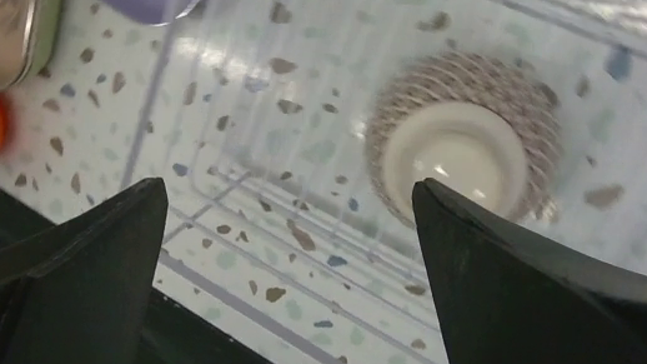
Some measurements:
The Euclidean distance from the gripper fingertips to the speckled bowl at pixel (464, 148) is thirteen centimetres.
